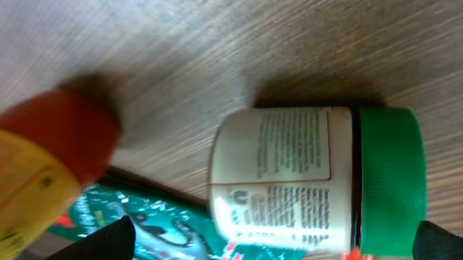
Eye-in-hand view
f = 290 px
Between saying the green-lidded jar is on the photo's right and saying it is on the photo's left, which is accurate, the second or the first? the first
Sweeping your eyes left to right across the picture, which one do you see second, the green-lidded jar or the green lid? the green lid
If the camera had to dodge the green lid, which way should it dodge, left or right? left
